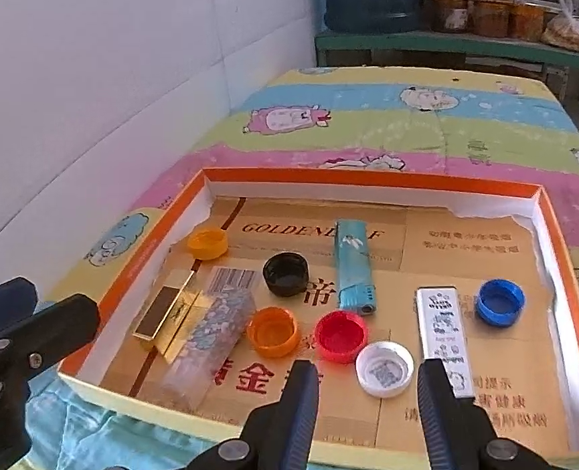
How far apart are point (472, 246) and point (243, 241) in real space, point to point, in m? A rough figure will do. 0.18m
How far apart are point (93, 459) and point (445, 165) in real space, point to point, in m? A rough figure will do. 0.40m
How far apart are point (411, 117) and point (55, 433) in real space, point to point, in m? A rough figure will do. 0.51m
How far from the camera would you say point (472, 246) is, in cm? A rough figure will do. 29cm
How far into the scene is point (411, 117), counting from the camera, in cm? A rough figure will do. 50cm
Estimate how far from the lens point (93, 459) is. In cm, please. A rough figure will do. 20cm
